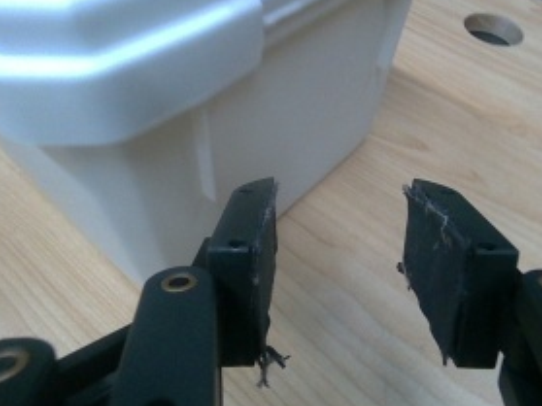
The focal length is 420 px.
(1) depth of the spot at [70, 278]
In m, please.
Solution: 0.201 m
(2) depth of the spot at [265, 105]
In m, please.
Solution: 0.145 m
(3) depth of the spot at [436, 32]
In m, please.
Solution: 0.331 m
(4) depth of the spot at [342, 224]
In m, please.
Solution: 0.221 m
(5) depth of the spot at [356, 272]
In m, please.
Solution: 0.204 m
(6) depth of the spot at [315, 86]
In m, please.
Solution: 0.165 m
